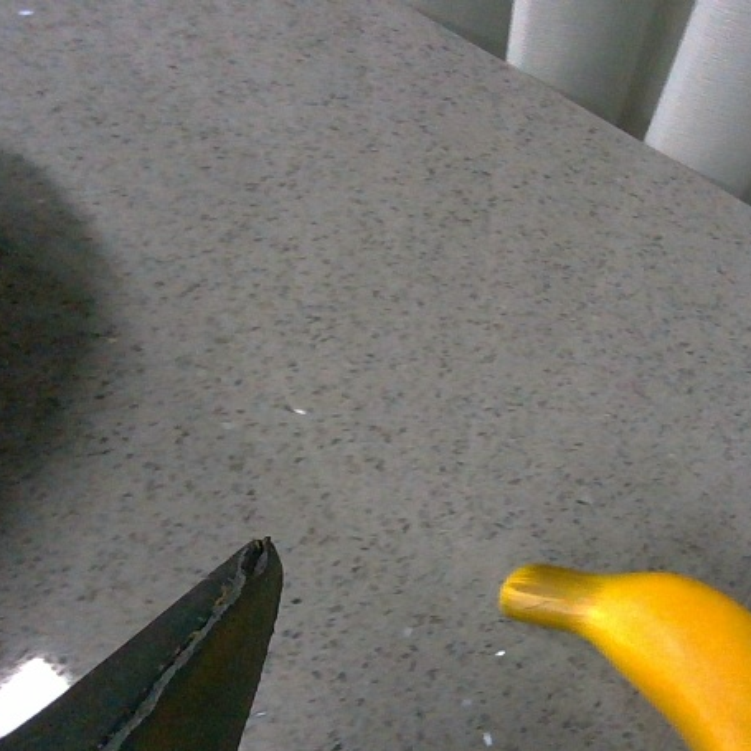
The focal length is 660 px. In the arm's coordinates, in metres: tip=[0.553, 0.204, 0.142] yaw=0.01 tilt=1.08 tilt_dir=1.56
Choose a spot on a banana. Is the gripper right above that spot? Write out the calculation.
Banana: at (710, 677)
Going straight down, the gripper lands at: (479, 676)
Offset right in the image ≈ 0.058 m
Offset up in the image ≈ -0.004 m
Image right, in the arm's axes = (cos(yaw), sin(yaw)) = (cos(0.01), sin(0.01)) = (1.000, 0.010)
Image up, in the arm's axes = (-sin(yaw), cos(yaw)) = (-0.010, 1.000)
Move = offset right × image right + offset up × image up = 0.058 × (1.000, 0.010) + (-0.004) × (-0.010, 1.000) = (0.058, -0.003) m
Target = tip + move = (0.553, 0.204) + (0.058, -0.003) = (0.611, 0.201) m
Length of the move = √(0.058² + (-0.003)²) = 0.058 m
Lined up (within 0.02 m)? 0.058 ≥ 0.02, so no
